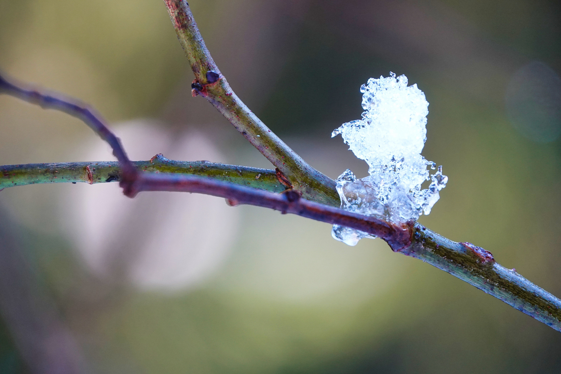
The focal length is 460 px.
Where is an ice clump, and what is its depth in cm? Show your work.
Position in the image: (388, 157)
Edges: (371, 237), (398, 77)
Size in pixels = √((398 - 371)² + (237 - 77)²) = 162 px
True size ≈ 2.4 cm
Distance = focal length · true size / size in pixels = 460 · 2.4 / 162 = 6.8 cm
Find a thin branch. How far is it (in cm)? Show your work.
Position in the image: (276, 202)
Edges: (140, 175), (409, 234)
Size in pixels = √((409 - 140)² + (234 - 175)²) = 275 px
True size ≈ 2.9 cm
Distance = focal length · true size / size in pixels = 460 · 2.9 / 275 = 4.9 cm
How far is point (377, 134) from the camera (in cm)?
6.8
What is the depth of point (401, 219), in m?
0.062
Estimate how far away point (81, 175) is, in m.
0.070
